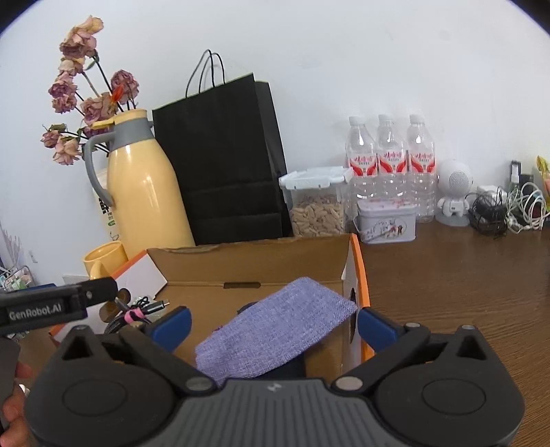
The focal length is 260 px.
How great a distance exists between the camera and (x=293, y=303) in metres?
0.248

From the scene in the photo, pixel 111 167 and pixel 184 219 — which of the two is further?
pixel 184 219

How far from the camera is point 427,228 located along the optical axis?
17.69 inches

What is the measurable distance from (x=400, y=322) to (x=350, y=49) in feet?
1.693

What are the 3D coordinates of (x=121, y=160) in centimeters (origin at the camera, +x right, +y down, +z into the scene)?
(-25.7, -14.7, 35.4)

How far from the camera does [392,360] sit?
65 millimetres

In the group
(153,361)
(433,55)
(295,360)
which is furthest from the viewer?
(433,55)

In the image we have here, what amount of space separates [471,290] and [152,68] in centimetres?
81.6

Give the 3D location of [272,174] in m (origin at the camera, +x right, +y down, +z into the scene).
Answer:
(-0.006, -0.130, 0.439)

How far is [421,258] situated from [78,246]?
1174 millimetres

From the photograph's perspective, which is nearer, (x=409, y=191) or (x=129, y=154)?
(x=129, y=154)

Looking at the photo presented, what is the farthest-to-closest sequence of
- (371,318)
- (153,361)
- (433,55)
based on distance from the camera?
(433,55), (371,318), (153,361)

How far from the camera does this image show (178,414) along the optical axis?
0.141 ft

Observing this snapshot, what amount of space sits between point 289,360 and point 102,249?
472 millimetres

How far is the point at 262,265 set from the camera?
35.3 cm

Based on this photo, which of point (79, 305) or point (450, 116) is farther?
point (450, 116)

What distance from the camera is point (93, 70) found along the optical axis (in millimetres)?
505

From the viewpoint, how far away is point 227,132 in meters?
0.431

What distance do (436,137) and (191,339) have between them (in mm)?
584

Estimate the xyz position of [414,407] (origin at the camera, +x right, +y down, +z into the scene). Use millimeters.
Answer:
(31, 35, 42)

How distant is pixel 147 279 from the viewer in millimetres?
371

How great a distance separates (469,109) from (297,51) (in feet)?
1.304

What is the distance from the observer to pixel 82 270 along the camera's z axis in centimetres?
91.4
